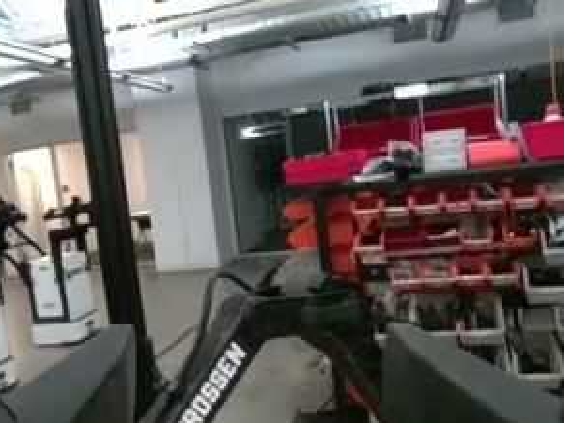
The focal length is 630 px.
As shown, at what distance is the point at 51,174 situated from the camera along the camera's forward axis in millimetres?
5128

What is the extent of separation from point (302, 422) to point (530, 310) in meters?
1.248

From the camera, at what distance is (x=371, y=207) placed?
97.36 inches

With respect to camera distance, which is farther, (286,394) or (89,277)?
(89,277)

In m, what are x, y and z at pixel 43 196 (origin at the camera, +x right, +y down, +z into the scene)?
(-2.028, -0.135, 5.107)

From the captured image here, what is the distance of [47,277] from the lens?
16.610ft

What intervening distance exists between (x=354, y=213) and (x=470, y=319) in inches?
22.64

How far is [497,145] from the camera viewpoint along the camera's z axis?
220.6 cm

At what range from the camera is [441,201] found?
2.314 meters

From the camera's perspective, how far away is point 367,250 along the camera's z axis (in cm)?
249.2

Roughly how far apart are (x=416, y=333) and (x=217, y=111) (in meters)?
5.817

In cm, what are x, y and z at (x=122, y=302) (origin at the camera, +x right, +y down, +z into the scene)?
(-19.1, 10.9, 72.7)

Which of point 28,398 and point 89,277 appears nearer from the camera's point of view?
point 28,398

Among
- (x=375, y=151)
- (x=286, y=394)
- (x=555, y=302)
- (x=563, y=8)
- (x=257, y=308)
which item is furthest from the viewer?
(x=563, y=8)

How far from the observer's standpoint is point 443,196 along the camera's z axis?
231.5 cm

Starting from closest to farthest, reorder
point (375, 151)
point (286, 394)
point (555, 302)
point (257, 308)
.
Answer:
point (257, 308)
point (555, 302)
point (375, 151)
point (286, 394)

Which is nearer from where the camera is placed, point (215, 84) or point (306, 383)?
point (306, 383)

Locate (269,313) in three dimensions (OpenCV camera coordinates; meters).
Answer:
(-0.012, 0.090, 0.549)

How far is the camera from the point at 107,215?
71.9cm

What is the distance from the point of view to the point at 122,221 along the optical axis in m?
0.728

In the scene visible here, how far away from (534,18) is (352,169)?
3.280 meters

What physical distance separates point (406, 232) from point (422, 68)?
10.862ft

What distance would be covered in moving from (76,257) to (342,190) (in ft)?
10.951
